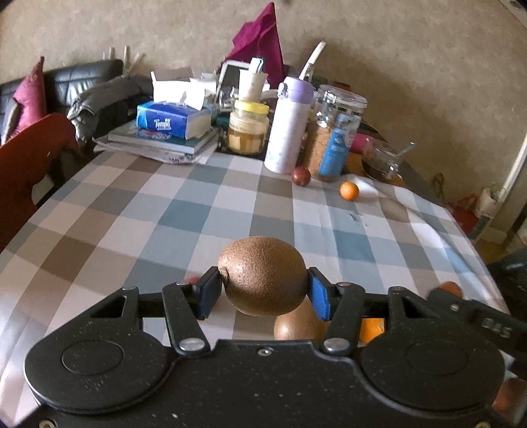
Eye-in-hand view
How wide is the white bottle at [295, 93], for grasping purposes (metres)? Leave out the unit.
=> 0.062
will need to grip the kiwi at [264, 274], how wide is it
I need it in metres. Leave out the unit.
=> 0.044
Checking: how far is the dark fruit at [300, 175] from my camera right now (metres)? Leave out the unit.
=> 0.444
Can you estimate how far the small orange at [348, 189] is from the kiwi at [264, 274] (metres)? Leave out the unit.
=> 0.369
